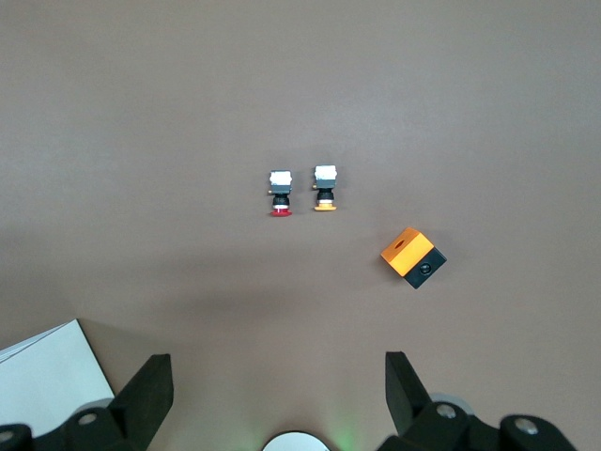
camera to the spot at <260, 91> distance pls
0.630m
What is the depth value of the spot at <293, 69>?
0.624m
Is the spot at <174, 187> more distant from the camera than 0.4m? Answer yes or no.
yes
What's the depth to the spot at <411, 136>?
0.637m
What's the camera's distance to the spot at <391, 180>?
0.648m
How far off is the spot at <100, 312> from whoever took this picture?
0.687m
